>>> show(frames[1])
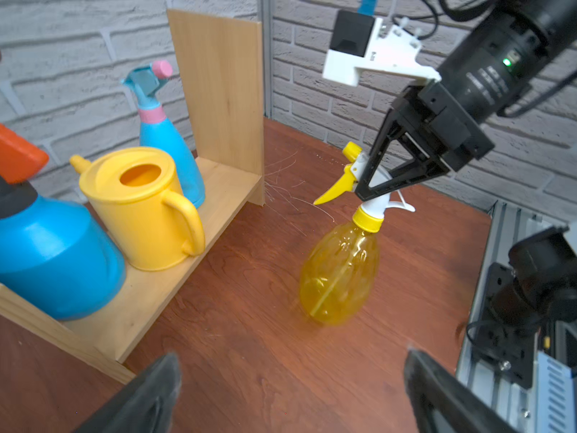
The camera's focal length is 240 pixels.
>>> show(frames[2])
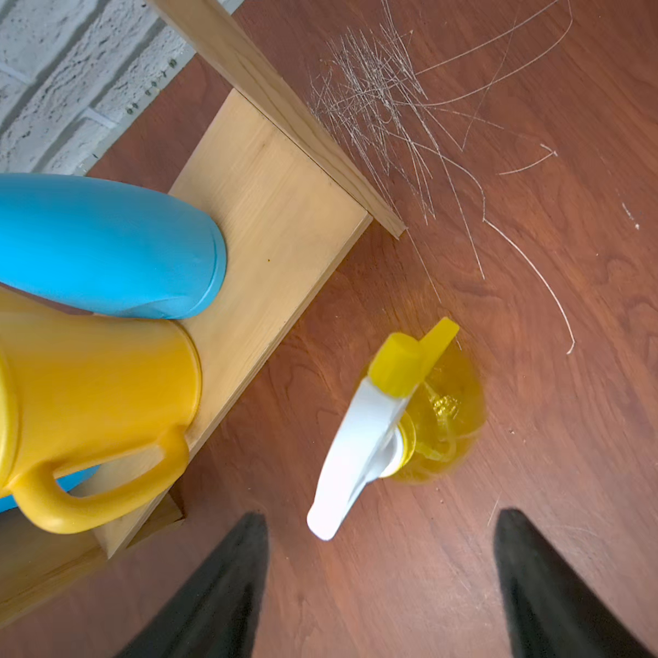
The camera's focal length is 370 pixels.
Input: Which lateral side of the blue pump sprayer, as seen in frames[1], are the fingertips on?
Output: right
